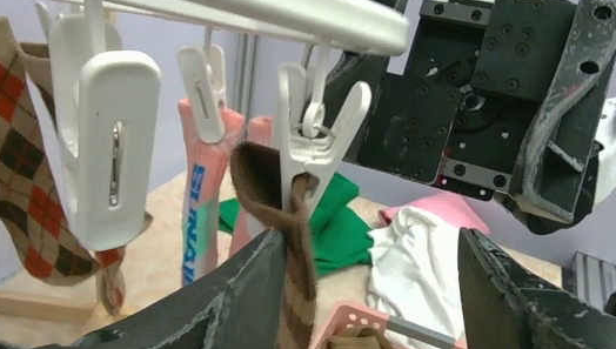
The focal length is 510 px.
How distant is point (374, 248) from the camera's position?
2.661 feet

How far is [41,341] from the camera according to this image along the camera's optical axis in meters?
0.614

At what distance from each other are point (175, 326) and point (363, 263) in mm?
736

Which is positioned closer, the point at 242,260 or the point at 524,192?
the point at 242,260

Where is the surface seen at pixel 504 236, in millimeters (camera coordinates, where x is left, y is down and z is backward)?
(-388, 123, -960)

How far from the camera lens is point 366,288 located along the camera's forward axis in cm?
75.4

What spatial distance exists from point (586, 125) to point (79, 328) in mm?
613

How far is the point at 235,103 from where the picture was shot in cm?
109.4

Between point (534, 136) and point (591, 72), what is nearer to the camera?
point (534, 136)

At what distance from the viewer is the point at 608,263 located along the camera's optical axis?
2.909 feet

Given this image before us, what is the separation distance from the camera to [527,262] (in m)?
0.863

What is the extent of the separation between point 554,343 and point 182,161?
3.130ft

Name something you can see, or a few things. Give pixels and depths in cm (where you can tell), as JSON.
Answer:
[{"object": "clip", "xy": [316, 145], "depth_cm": 17.5}, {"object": "sock", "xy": [289, 281]}]

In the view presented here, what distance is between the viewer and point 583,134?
20.9 centimetres

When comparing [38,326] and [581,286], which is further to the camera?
[581,286]

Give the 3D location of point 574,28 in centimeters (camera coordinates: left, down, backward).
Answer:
(-11.7, -6.4, -21.0)

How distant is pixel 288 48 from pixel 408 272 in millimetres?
519

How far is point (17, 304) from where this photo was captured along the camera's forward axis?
0.641 m
